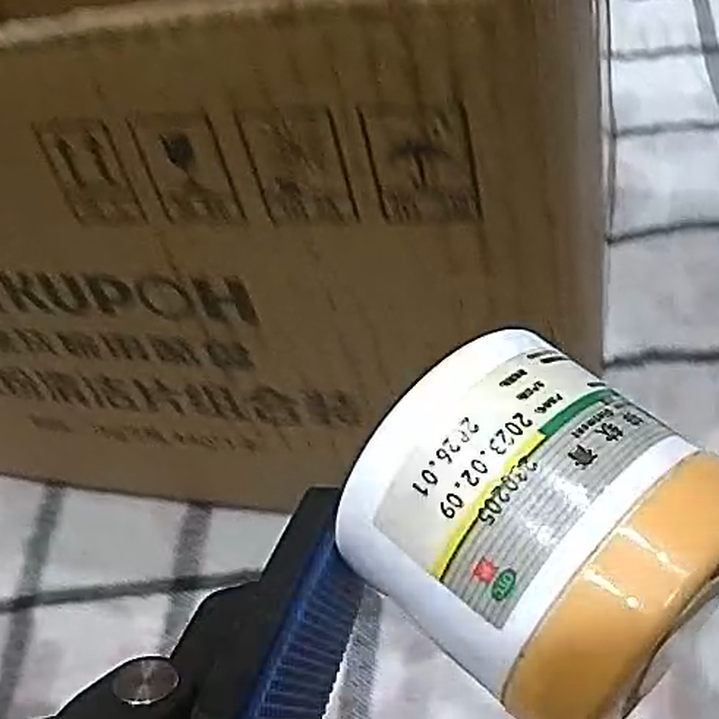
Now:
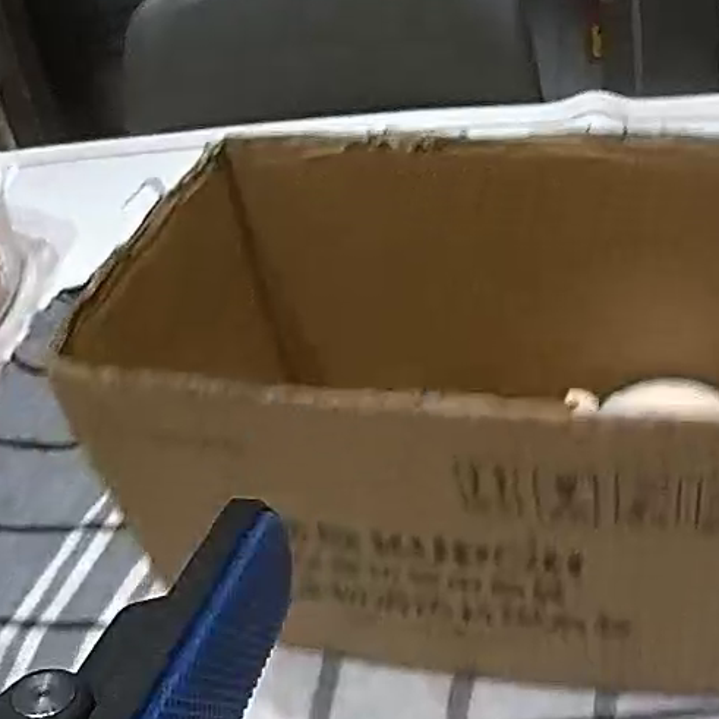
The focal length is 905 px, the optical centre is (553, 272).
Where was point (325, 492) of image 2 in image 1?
out of view
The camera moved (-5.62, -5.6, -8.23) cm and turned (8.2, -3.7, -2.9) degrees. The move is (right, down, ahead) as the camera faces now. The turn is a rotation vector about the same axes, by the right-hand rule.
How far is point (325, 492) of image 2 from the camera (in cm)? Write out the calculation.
In image 1: out of view, so can't triangulate
Depth ≈ 25.2 cm
